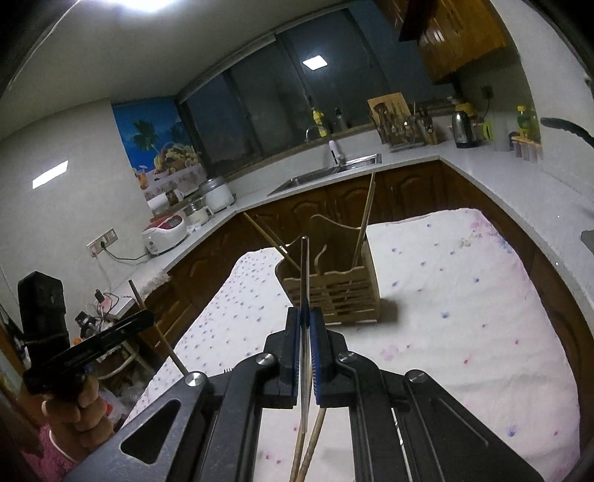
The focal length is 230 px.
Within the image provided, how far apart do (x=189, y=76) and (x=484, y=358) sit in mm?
2811

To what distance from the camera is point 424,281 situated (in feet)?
1.302

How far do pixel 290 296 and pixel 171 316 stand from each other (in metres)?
0.994

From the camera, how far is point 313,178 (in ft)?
5.360

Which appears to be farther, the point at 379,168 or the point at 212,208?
the point at 212,208

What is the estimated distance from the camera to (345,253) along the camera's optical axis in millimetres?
381

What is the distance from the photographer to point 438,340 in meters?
0.279

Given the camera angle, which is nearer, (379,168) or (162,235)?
(379,168)

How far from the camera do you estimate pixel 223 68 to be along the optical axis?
1635mm

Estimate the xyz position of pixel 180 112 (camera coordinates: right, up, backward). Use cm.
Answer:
(-138.0, 162.3, -198.2)

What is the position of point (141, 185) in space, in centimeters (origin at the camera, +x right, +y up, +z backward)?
(-140.1, 60.4, -158.2)

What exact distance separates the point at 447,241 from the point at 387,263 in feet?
0.534

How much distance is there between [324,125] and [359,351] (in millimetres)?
1792

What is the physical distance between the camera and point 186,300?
1174 millimetres

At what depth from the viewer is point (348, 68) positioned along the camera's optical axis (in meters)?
1.442

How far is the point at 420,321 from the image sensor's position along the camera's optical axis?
0.326 meters

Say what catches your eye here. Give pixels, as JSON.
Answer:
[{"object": "thin metal stick", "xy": [305, 282]}]

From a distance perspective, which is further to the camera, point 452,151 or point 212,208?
point 212,208
